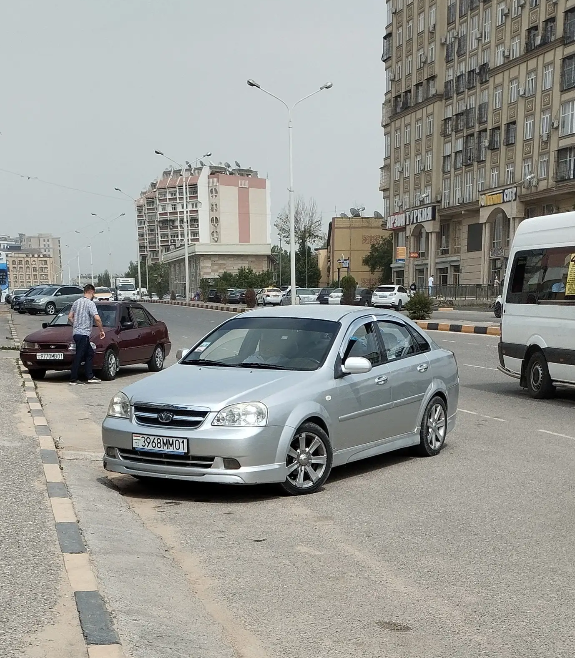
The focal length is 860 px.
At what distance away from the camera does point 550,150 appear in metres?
53.0

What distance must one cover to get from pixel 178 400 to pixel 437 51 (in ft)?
218

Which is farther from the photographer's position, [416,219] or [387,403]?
[416,219]

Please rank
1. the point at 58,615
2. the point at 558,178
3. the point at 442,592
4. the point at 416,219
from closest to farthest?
the point at 58,615
the point at 442,592
the point at 558,178
the point at 416,219

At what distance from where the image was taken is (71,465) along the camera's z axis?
8.08 m

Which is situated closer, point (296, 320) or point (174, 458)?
point (174, 458)

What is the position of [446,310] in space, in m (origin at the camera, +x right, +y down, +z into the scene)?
(9.77, -1.16, 52.71)

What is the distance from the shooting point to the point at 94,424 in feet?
36.0

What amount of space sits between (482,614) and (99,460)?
5.09 metres

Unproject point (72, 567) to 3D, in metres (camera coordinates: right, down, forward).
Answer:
(-1.19, 1.32, 4.74)

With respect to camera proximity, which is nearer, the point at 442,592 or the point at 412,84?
the point at 442,592

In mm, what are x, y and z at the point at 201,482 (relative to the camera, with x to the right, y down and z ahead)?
(-696, 1241, 6939)

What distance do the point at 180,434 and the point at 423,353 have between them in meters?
3.27

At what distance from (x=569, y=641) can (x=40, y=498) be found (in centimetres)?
385

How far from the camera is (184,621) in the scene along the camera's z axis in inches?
168

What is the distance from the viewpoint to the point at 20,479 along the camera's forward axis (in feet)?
22.4

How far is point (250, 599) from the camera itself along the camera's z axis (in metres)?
4.67

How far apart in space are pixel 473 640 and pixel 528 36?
57.0 meters

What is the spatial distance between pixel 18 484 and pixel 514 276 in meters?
9.88

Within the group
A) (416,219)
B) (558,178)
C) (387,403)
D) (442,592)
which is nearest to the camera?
(442,592)

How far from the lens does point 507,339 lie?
1437 centimetres

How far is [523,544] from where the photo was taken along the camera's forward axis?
572 cm

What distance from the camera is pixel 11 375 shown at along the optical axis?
50.3 feet
